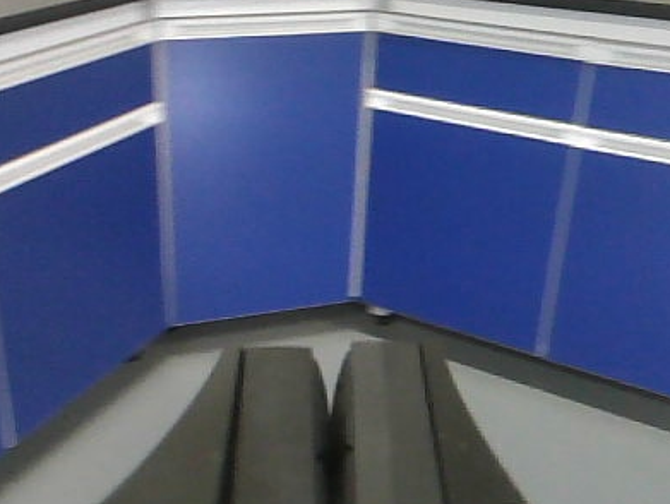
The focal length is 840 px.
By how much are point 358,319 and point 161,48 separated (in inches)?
29.49

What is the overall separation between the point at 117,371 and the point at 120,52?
64.2 centimetres

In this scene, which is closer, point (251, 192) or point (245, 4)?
point (245, 4)

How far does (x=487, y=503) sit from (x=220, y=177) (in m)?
1.45

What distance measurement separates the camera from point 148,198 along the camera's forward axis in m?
1.41

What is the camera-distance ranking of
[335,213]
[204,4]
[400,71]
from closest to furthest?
[204,4], [400,71], [335,213]

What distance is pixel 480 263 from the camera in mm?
1582

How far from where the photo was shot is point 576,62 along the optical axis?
53.07 inches

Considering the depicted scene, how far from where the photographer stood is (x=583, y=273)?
1489 millimetres

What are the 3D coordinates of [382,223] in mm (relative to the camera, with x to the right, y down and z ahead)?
(94, -55, 1649)

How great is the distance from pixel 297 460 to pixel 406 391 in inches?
0.66

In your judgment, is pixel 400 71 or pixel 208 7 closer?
pixel 208 7

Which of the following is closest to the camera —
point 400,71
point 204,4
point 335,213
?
point 204,4

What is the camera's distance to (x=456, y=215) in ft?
5.13

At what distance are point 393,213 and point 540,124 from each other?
34.4cm

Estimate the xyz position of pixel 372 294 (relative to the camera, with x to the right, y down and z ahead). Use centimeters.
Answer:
(7.7, 8.5, 172.9)

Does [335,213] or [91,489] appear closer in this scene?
[91,489]

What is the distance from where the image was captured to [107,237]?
1.35 metres

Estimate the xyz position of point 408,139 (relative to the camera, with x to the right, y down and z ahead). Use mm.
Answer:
(136, -207, 1551)

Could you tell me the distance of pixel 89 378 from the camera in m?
1.42

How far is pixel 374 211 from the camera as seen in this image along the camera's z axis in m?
1.65

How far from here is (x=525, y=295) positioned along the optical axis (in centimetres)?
156.3

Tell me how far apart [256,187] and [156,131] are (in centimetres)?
22.7
